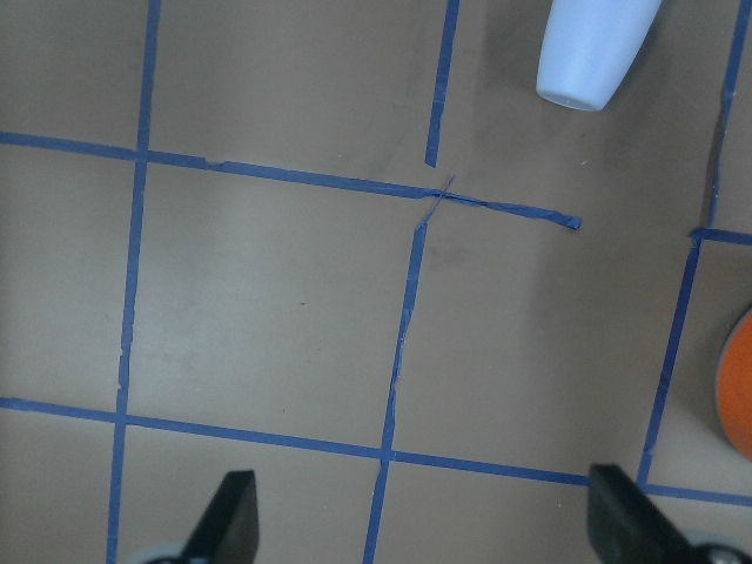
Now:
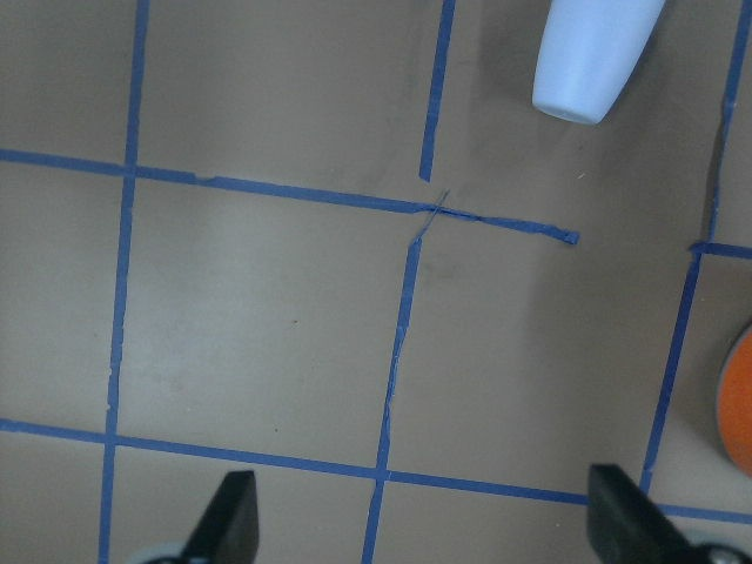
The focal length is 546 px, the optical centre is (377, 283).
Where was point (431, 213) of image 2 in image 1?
[437, 198]
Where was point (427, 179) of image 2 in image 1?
[433, 164]
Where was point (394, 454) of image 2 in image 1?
[398, 434]
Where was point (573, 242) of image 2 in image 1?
[576, 228]
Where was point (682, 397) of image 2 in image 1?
[681, 381]
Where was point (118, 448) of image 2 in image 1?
[128, 427]
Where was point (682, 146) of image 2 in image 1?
[682, 133]
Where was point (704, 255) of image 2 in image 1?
[704, 241]
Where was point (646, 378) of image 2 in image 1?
[646, 362]
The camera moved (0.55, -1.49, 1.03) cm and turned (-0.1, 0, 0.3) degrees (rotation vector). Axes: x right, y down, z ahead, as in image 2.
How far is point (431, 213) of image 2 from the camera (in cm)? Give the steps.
Same point in image 1: (437, 198)
Lens distortion: small
Corrected for the turn = (437, 198) rotated by (0.1, 0, -0.3) degrees = (437, 197)
Shift in y = 197 - 213 = -16 px
Pixels from centre = 197 - 283 = -86 px
Depth = (focal length * move down - pixels from centre * move ahead) / shift = (546 * (-1.49) - (-86) * 1.03) / (-16) = (-813.54 - (-88.58)) / (-16) = -724.96 / (-16) = 45.3 cm
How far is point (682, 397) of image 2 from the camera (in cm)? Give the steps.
Same point in image 1: (681, 381)
Lens distortion: small
Corrected for the turn = (681, 381) rotated by (0.1, 0, -0.3) degrees = (681, 378)
Shift in y = 378 - 397 = -19 px
Pixels from centre = 378 - 283 = 95 px
Depth = (focal length * move down - pixels from centre * move ahead) / shift = (546 * (-1.49) - 95 * 1.03) / (-19) = (-813.54 - 97.85) / (-19) = -911.39 / (-19) = 48.0 cm
